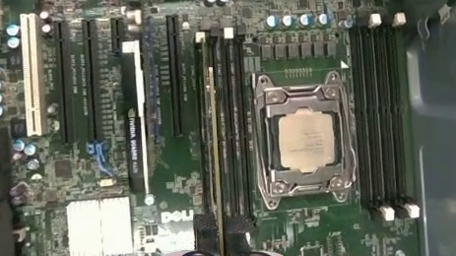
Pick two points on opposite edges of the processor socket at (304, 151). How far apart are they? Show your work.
True size: about 8.3 cm
Opposite edges: (299, 85), (308, 193)
Size in pixels = sqrt((308 - 299)^2 + (193 - 85)^2) = 108 px
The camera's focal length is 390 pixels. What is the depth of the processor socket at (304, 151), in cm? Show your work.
Depth = focal length * true size / size in pixels = 390 * 8.3 / 108 = 30.0 cm
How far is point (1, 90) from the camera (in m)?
0.277
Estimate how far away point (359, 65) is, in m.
0.305
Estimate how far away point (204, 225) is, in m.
0.149
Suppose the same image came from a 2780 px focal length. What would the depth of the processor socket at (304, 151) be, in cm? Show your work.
Depth = focal length * true size / size in pixels = 2780 * 8.3 / 108 = 213.6 cm
